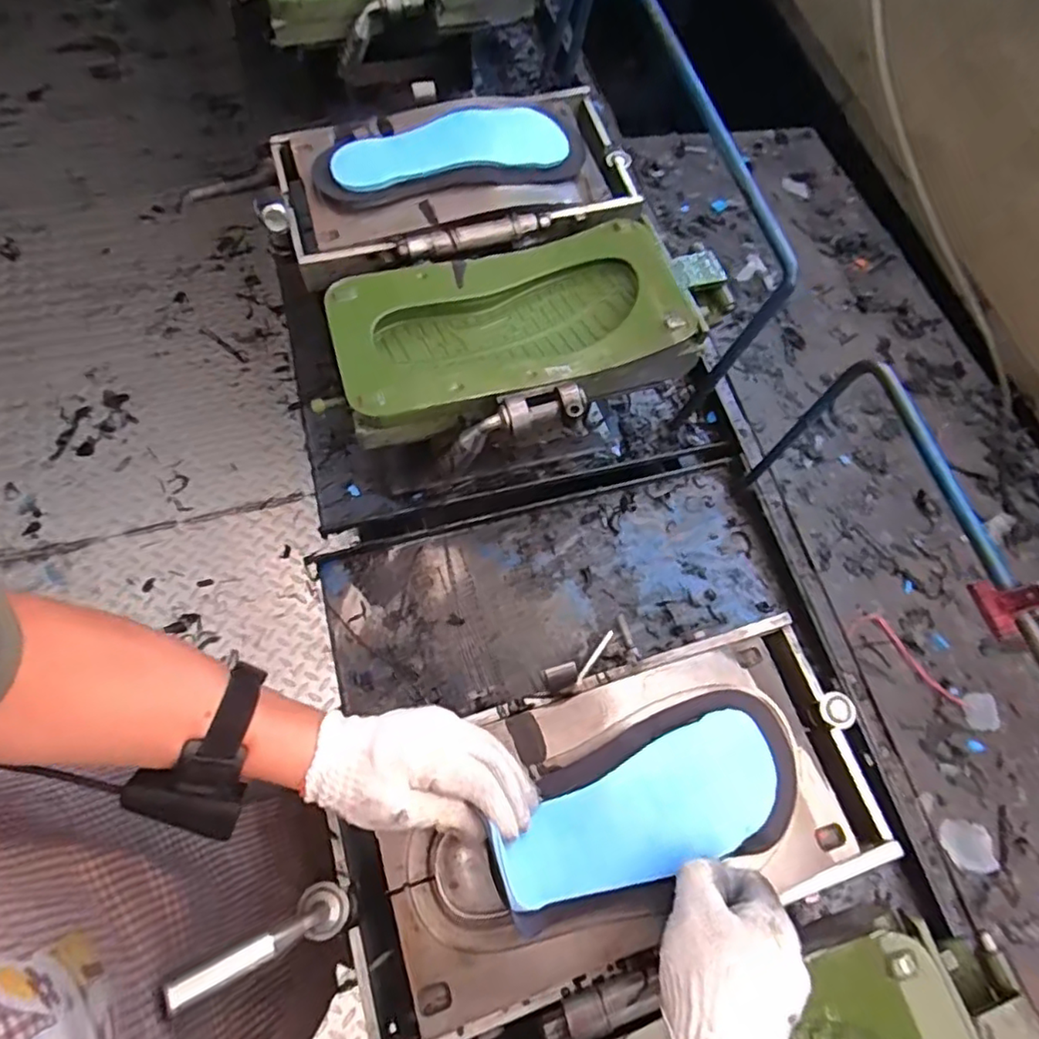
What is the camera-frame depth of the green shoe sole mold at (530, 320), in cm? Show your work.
Opposite edges: (337, 369), (725, 284)
Actual size across the view ≈ 39.3 cm
Size in pixels = √((725 − 337)² + (369 − 284)²) = 397 px
Focal length ≈ 620 px
Distance from the camera = focal length × actual size / size in pixels = 620 × 39.3 / 397 = 61.4 cm
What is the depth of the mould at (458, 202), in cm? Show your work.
Opposite edges: (259, 217), (613, 142)
Actual size across the view ≈ 38.7 cm
Size in pixels = √((613 − 259)² + (217 − 142)²) = 362 px
Distance from the camera = focal length × actual size / size in pixels = 620 × 38.7 / 362 = 66.3 cm
